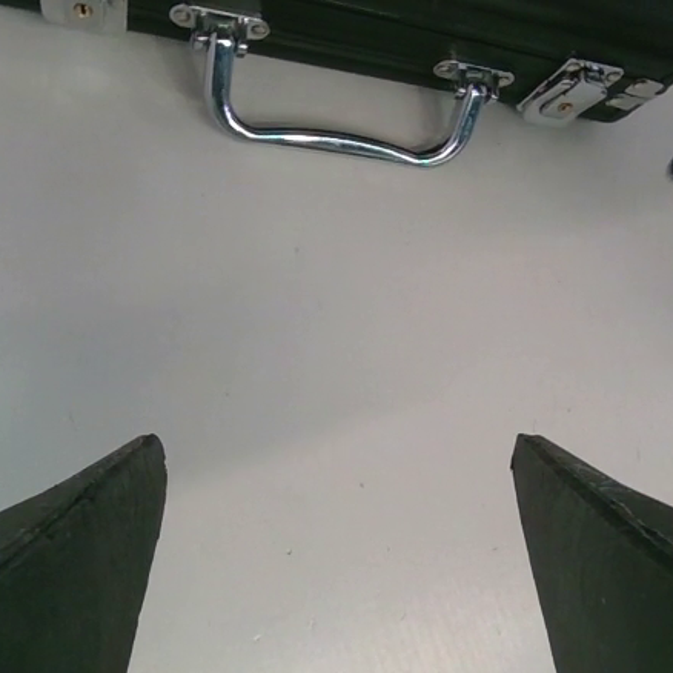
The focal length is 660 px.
what depth is the chrome handle at
I need it in cm. 23.8 centimetres.
Can u tell how long the silver latch at (570, 92) is
I need it in cm. 3.9 centimetres.
What's the range from the camera to the silver latch at (570, 92) (cm)? 28.3 centimetres.
